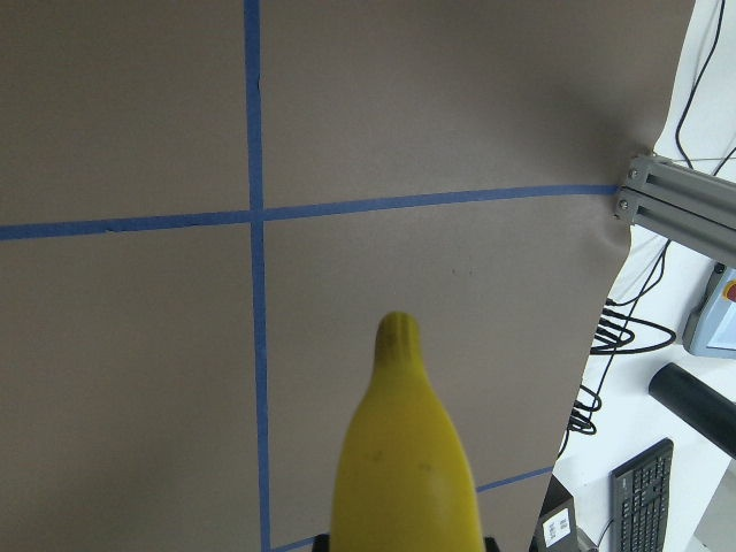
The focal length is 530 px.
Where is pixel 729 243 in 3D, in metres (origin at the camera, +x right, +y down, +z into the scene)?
(0.306, -0.030, 0.451)

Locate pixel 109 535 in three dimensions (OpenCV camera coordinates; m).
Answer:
(-0.237, 0.236, 0.488)

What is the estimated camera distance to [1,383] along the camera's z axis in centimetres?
38.8

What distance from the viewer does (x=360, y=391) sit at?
1.739 feet

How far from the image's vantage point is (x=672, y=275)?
2.702 ft

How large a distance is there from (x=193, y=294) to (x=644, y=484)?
1.02m

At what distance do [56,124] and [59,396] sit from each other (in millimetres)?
207

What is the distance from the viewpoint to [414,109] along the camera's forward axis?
1.379 feet

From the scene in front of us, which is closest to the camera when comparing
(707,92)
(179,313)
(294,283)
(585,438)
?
(179,313)

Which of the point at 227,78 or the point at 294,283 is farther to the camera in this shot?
the point at 294,283

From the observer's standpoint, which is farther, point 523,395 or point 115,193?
point 523,395

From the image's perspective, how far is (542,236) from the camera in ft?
1.75

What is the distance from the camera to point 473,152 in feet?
1.50

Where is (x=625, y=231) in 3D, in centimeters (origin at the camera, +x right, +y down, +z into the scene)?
(27.6, -5.0, 57.3)

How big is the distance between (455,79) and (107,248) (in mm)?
291

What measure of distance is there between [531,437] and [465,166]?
391 mm

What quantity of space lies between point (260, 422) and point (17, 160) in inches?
11.48

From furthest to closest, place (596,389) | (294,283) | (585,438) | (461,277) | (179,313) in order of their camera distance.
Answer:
(585,438) > (596,389) > (461,277) > (294,283) > (179,313)

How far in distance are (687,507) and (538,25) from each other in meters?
1.25

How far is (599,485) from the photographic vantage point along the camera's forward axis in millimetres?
1018

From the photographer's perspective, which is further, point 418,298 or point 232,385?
point 418,298

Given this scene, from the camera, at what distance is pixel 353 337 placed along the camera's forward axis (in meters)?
0.50

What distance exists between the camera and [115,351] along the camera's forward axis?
41.2 cm
